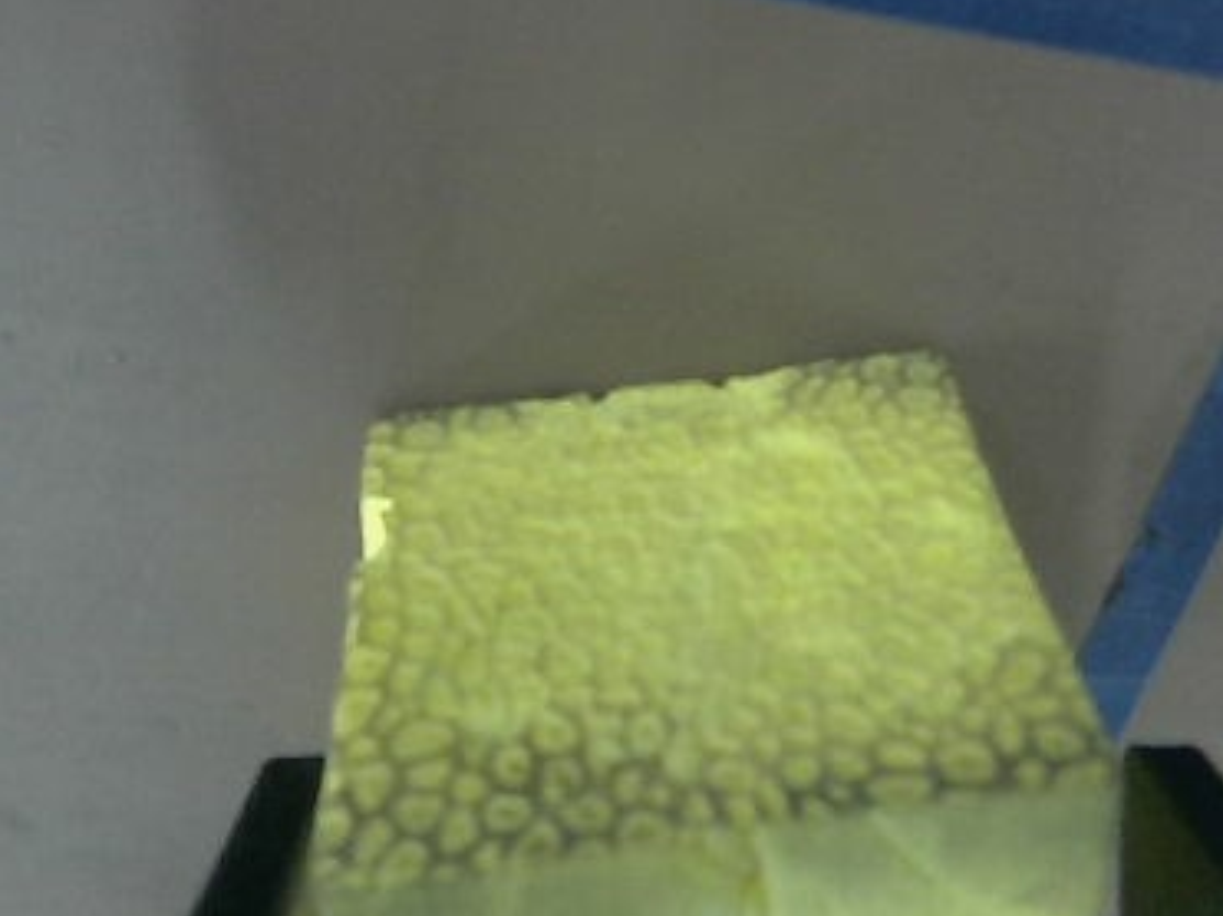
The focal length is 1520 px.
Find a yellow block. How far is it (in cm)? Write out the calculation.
Position in the image: (723, 752)
Opposite edges: (341, 700), (1086, 700)
Size in pixels = 1086 - 341 = 745 px
Physical size ≈ 5.8 cm
Depth = focal length × physical size / size in pixels = 1520 × 5.8 / 745 = 11.8 cm
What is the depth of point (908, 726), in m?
0.114
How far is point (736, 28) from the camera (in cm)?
14.0
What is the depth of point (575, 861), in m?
0.107
